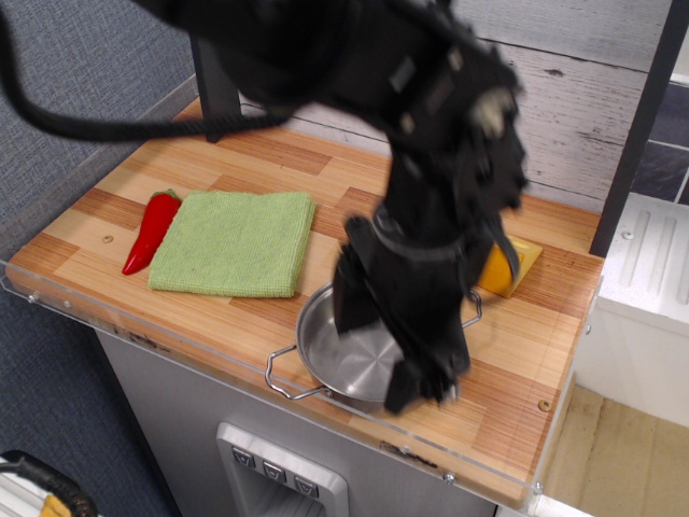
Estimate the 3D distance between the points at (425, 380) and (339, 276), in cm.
7.2
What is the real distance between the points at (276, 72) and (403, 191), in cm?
11.0
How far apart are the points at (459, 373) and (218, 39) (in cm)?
18.3
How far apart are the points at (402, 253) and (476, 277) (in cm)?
5.7
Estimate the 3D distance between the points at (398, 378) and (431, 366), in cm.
2.1
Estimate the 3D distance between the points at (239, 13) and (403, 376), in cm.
19.8
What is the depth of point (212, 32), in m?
0.136
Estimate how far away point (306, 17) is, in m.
0.145
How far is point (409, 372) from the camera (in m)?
0.292
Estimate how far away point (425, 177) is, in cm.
23.8
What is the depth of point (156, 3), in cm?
12.9
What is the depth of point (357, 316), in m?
0.357
